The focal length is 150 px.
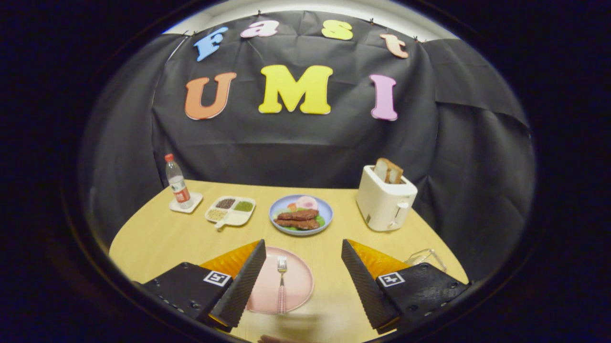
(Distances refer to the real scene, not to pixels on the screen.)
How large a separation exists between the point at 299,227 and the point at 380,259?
337 mm

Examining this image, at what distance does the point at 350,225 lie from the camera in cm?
45.5

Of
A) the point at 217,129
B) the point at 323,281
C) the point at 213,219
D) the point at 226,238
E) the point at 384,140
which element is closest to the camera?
the point at 323,281

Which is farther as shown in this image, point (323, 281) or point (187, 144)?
point (187, 144)

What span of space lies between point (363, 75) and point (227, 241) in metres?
0.998

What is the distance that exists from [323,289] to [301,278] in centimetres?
5.5

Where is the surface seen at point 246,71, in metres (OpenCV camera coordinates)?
(-0.324, -0.615, 0.552)

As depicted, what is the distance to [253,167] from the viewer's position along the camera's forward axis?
766 millimetres

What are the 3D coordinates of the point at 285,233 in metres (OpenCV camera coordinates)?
(-0.069, 0.188, 0.408)

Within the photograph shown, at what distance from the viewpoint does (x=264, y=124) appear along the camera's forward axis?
68.7 centimetres

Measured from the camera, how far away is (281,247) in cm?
35.0

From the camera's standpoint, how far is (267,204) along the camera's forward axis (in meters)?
0.545

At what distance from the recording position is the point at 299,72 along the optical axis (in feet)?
1.929

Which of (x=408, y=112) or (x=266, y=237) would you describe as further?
(x=408, y=112)

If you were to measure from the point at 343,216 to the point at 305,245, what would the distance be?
0.195 meters

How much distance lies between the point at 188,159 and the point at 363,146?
1.012 meters

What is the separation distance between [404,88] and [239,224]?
1102 millimetres

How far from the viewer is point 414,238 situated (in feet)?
1.189

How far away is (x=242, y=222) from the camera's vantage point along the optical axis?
0.408 metres

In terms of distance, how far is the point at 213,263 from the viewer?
0.078 meters

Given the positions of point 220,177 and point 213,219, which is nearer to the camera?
point 213,219

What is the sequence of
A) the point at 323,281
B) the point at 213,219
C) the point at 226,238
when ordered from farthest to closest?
the point at 213,219 > the point at 226,238 > the point at 323,281

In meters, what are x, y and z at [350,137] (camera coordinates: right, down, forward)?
(0.208, -0.222, 0.745)
